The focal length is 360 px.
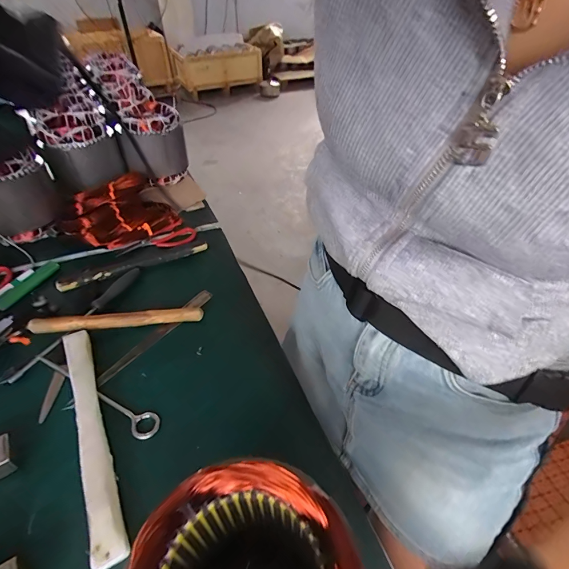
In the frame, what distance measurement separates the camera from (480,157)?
0.163m

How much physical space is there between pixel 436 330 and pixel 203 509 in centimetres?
22.0

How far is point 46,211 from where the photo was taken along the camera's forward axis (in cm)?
78.9

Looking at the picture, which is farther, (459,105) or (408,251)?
(408,251)

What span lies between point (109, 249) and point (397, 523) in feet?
2.135

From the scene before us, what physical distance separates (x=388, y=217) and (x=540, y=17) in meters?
0.148

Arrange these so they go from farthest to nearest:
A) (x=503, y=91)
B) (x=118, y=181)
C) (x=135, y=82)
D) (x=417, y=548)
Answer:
(x=135, y=82)
(x=118, y=181)
(x=417, y=548)
(x=503, y=91)

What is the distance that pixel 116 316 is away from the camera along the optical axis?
0.546 metres

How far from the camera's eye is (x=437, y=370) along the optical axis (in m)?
0.323

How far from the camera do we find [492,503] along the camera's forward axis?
0.397 meters

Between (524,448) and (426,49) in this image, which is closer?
(426,49)

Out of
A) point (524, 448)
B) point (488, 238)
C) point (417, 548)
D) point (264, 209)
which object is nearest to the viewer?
point (488, 238)

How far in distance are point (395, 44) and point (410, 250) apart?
0.433 feet

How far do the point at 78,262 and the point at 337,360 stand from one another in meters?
0.516

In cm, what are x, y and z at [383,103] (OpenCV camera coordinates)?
(5.0, -9.1, 18.0)

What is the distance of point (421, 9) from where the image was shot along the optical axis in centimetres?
15.3

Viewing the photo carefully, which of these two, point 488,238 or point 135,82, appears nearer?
point 488,238

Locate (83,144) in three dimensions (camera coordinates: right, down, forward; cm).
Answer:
(-42.2, -29.3, 74.9)

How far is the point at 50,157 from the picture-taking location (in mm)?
681

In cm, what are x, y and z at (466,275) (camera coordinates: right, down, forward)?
(12.3, -0.6, 24.2)

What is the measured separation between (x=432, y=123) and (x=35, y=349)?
58.2 cm

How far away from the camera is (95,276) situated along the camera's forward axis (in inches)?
24.51

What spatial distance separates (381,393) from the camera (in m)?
0.386
